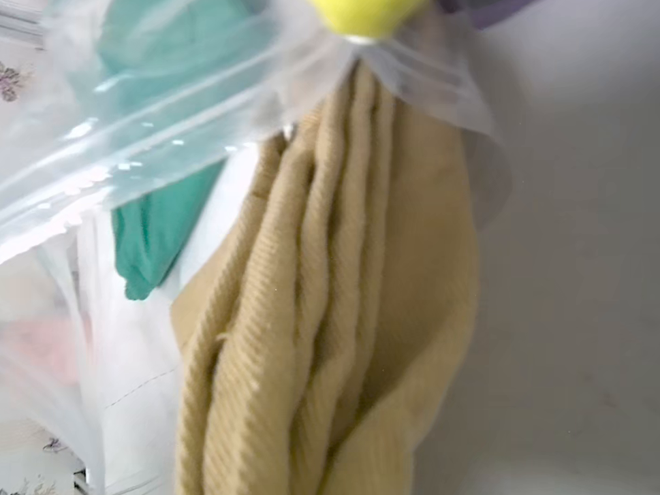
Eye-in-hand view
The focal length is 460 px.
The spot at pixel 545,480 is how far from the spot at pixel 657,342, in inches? Somewhere around 2.1 inches.
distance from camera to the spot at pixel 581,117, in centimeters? Maybe 14.9 centimeters.
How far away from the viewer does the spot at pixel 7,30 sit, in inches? The camera is 28.3 inches from the spot at pixel 7,30.
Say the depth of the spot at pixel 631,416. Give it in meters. Depth: 0.143 meters.
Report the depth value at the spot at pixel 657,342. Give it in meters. I'd estimate 0.138 meters.
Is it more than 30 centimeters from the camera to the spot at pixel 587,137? Nope
